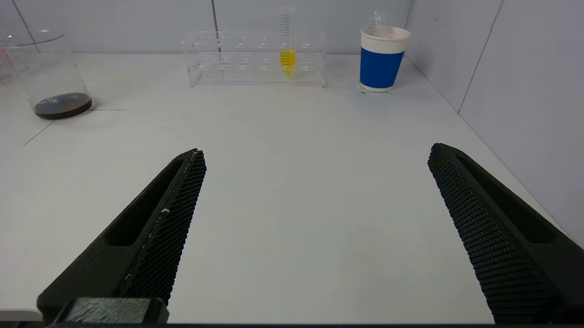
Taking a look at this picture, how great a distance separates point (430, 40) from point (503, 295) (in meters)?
0.565

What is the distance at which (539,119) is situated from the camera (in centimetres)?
30.0

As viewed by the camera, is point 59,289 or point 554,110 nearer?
point 59,289

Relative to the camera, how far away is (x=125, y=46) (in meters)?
0.650

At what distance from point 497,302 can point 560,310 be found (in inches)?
0.79

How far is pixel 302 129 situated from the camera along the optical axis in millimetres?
408

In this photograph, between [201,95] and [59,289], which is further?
[201,95]

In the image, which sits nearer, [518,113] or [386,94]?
[518,113]

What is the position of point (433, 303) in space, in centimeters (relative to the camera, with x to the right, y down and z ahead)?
(10.2, 10.0, 21.7)

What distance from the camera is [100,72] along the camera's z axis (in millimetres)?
569

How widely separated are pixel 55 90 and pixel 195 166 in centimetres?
42.0

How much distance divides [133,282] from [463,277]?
0.804ft

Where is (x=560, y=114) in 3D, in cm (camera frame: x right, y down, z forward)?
(24.9, -5.0, 27.7)

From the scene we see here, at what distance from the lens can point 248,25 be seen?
0.627m

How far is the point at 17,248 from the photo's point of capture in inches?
9.89

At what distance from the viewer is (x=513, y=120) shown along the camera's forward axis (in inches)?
13.23

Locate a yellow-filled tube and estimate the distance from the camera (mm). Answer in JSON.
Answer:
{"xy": [287, 50], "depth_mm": 498}

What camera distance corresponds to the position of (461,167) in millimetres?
104
